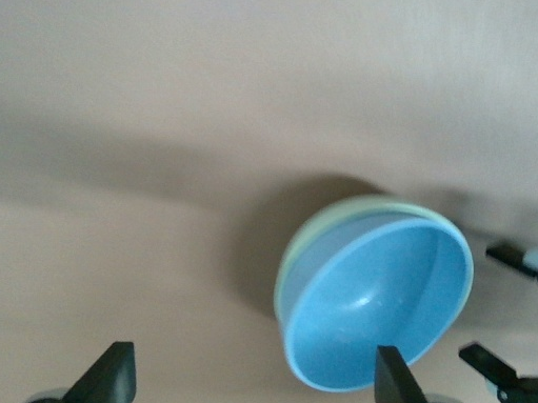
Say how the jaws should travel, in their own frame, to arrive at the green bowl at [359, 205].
right by 0.059 m, up by 0.058 m and forward by 0.097 m
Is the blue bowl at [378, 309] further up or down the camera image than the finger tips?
up
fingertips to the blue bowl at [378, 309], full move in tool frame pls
right by 0.086 m, down by 0.027 m and forward by 0.151 m
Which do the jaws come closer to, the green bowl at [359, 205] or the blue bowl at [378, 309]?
the green bowl
